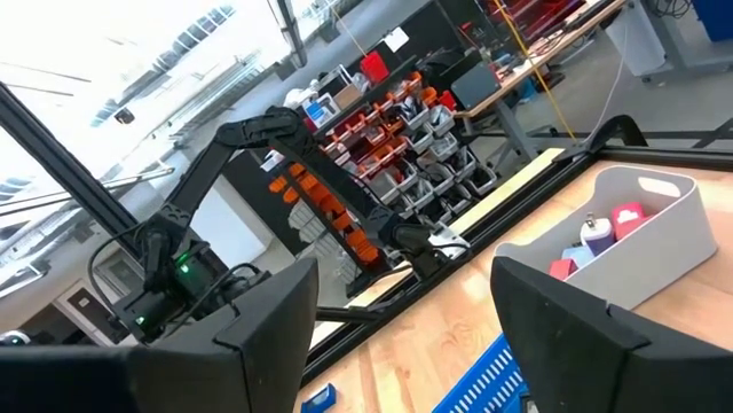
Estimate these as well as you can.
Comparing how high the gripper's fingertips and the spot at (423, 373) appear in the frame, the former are higher.
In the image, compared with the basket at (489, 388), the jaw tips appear higher.
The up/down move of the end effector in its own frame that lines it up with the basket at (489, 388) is 25.5 cm down.
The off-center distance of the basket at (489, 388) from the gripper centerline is 11.7 cm right.
